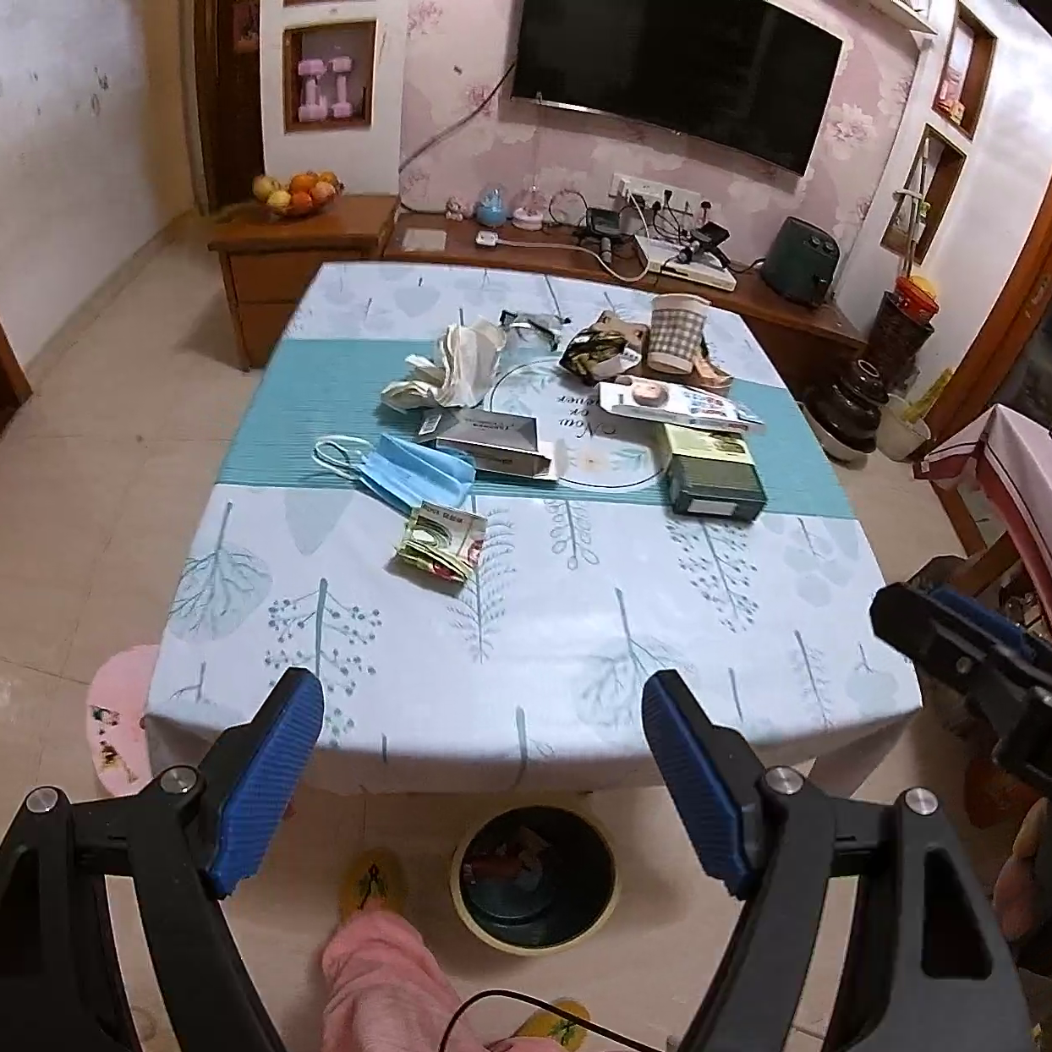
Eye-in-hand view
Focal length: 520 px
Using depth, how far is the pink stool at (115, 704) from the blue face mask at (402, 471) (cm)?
58.2 cm

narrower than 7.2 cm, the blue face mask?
Yes

